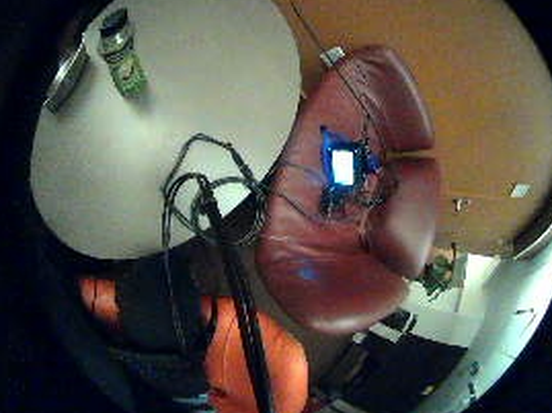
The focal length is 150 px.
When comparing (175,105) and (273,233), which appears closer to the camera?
(175,105)

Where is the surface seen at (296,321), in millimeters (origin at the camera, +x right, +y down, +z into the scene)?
(34, 223, 259)

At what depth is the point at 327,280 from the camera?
0.339m

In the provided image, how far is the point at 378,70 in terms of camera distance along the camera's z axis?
33.9 cm

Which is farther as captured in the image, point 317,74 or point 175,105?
point 317,74

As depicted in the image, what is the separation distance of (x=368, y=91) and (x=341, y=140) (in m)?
0.261

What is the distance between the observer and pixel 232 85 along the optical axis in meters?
0.283

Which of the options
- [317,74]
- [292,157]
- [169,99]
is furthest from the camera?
[317,74]

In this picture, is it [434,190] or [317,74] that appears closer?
[434,190]

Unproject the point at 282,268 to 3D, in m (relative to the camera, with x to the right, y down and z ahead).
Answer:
(0.012, 0.138, 0.338)

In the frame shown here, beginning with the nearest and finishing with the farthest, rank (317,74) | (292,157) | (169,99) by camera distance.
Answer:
(169,99), (292,157), (317,74)

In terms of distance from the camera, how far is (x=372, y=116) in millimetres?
472

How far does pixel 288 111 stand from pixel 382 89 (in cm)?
40.9

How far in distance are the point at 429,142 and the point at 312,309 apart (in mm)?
776

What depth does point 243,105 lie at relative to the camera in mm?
304

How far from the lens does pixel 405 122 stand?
436 millimetres

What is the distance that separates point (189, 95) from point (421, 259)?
30.19 inches

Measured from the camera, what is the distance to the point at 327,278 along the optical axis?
345mm

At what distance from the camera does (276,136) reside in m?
0.354

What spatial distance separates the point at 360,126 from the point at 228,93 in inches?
17.79

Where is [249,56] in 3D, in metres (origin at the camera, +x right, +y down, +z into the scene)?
(-0.080, -0.375, 0.280)

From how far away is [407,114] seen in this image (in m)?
0.402

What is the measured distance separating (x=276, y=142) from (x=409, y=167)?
1.936ft
